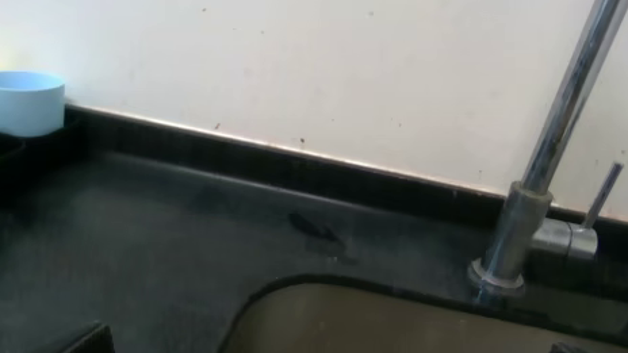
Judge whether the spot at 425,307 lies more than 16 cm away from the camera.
Yes
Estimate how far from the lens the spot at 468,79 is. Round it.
Around 45 cm
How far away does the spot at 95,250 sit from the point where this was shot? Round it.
Around 37 cm
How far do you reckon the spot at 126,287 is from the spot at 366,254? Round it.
Around 21 cm
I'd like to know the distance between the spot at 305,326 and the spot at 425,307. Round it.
Around 11 cm
